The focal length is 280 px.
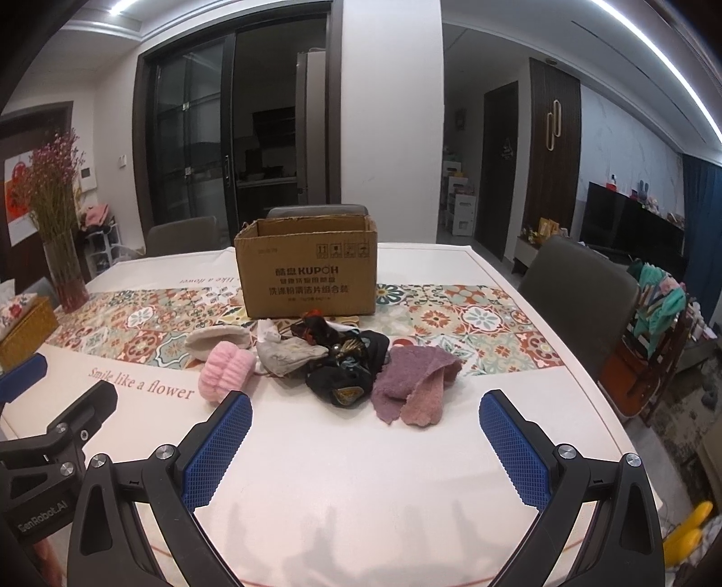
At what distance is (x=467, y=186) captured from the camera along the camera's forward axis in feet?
11.55

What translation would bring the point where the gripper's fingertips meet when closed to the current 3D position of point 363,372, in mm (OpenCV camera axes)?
(-3, 40, 213)

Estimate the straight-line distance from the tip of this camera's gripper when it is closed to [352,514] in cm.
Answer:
16.7

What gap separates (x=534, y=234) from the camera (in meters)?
2.20

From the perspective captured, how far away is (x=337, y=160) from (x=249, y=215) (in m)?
2.46

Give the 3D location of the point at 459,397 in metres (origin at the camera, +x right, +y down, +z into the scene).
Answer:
(0.119, 0.109, 0.327)

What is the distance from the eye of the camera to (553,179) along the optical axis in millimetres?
2047

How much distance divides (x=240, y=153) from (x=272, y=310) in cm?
379.3

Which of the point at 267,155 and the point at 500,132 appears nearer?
the point at 500,132

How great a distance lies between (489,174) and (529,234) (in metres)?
1.24

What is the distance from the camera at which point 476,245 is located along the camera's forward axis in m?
3.33

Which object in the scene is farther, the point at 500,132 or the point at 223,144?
the point at 500,132

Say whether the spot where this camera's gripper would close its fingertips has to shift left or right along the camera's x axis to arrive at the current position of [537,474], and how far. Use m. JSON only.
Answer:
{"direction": "right", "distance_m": 0.048}

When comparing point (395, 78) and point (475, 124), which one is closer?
point (395, 78)

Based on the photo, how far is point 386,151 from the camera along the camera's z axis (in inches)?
55.27

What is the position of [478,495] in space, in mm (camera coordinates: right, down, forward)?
(111, 181, 214)

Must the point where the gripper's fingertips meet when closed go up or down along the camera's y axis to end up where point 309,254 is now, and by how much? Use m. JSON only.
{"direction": "up", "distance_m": 0.124}

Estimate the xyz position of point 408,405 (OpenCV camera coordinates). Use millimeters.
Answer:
(47, 103, 291)

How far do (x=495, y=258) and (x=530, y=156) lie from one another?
1288 mm

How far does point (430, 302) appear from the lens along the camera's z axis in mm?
536

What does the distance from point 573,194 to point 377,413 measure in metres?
3.09

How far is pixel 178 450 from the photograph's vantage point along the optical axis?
0.205 feet

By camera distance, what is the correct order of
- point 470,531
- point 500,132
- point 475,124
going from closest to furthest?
point 470,531 < point 500,132 < point 475,124

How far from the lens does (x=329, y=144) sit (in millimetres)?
1380

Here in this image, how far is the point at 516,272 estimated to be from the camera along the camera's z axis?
2.53 metres

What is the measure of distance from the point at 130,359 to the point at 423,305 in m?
0.57

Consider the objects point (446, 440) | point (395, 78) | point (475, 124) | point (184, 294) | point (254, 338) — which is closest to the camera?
point (446, 440)
